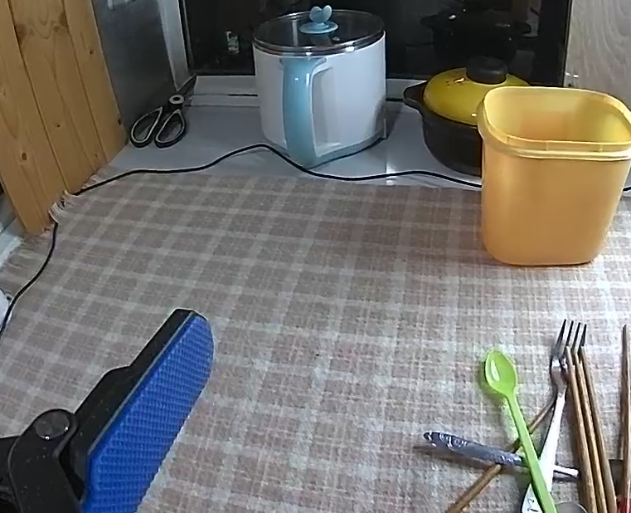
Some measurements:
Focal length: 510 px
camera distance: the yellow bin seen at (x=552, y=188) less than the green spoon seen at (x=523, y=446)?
No
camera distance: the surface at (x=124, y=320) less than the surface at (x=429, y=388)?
No
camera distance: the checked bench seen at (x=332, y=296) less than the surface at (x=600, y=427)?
No
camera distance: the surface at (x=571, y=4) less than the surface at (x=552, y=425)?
No
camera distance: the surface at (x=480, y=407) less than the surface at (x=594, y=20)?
Yes
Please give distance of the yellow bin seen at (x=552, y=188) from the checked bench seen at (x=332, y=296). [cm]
About 21.2 centimeters.
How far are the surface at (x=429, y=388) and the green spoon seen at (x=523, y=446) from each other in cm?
It comes to 8.7 centimeters.
